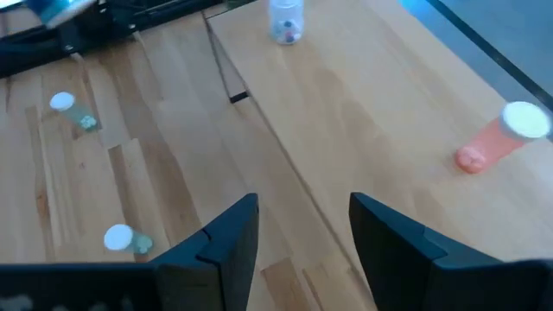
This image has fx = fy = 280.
Operator: Moving straight at a fixed speed, which of the white-capped bottle near <282, 33> or the pink bottle near <521, 125> would take the camera more seconds to touch?
Robot: The white-capped bottle.
Operator: If the arm drove the camera straight at either of the pink bottle near <521, 125> or the white-capped bottle near <282, 33> at the same speed, which would leave more time to stop before impact?
Robot: The white-capped bottle.
Operator: To push the white-capped bottle near <282, 33> toward the pink bottle near <521, 125>, should I put my hand on the right or left side of the white-capped bottle near <282, 33>, as seen from the camera?
Robot: Left.
Operator: Putting the white cap near <117, 238> and the white-capped bottle near <282, 33> in a lunchbox without changing their sideways order in the image, on which side does the white-capped bottle near <282, 33> end up: right or left?
Robot: Right.
Operator: In Hebrew reading order, which of the pink bottle near <521, 125> or the white cap near <117, 238> would be read first?
Robot: The pink bottle.
